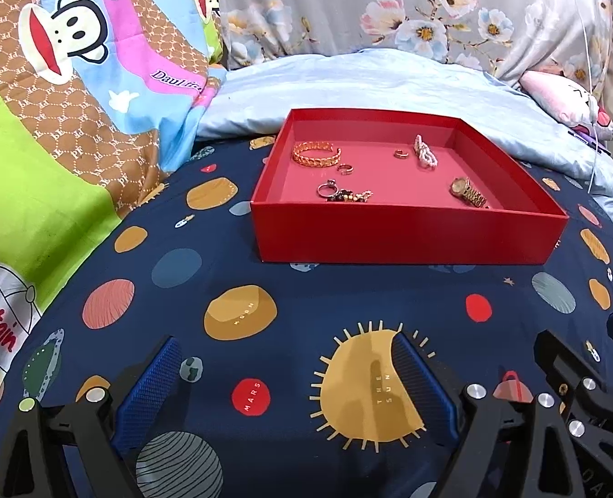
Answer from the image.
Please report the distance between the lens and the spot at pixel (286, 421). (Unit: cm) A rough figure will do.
12
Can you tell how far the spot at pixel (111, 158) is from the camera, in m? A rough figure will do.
0.27
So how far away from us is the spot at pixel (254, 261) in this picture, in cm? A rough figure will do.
20
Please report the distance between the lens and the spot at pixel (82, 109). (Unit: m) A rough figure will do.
0.25
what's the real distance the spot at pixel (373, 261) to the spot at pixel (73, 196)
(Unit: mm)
283
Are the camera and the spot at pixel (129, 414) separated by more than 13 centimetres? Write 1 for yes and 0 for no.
0
